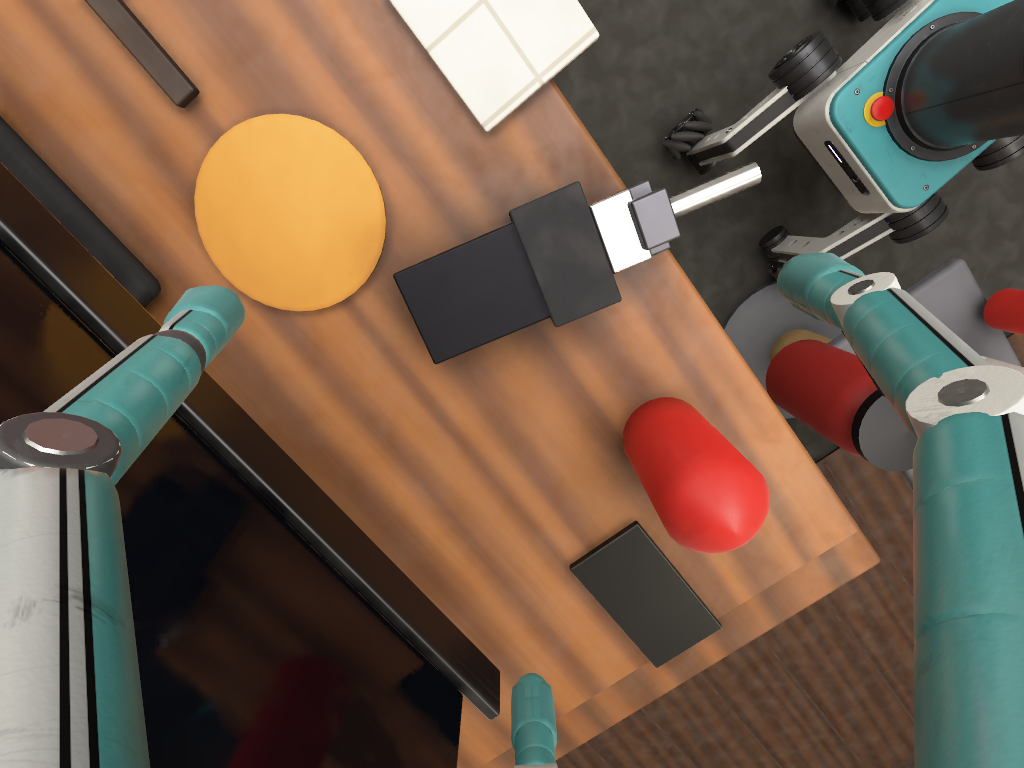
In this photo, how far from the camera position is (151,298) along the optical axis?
42.1cm

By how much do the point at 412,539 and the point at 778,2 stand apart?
4.204 feet

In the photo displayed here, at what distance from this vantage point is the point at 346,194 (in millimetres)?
406

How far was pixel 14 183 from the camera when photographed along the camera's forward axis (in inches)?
12.13

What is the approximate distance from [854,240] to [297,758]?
43.84 inches

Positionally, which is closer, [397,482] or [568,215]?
[568,215]

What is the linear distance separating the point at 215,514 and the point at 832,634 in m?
1.765

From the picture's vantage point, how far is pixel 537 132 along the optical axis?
404 millimetres

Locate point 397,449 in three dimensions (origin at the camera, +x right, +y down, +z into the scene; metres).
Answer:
(-0.097, 0.055, 0.471)

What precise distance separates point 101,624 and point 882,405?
762 mm

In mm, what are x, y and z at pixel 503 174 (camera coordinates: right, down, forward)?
(-6, -155, 412)

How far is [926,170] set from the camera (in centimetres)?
85.2

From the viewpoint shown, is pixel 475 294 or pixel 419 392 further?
pixel 419 392

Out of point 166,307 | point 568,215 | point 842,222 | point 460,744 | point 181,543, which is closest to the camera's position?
point 181,543

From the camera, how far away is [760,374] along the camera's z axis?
1303 millimetres

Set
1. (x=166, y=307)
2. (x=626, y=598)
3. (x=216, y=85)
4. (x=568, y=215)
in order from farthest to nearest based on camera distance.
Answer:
(x=626, y=598), (x=166, y=307), (x=216, y=85), (x=568, y=215)

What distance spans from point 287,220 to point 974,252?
151.6 centimetres

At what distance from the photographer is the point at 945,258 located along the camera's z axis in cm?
128.4

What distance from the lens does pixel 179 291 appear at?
432 millimetres

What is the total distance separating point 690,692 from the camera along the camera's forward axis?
5.276 feet

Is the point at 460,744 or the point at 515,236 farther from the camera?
the point at 460,744

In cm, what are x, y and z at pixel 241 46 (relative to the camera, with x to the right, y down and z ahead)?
(-18.7, -23.3, 38.6)

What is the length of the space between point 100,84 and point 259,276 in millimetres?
164
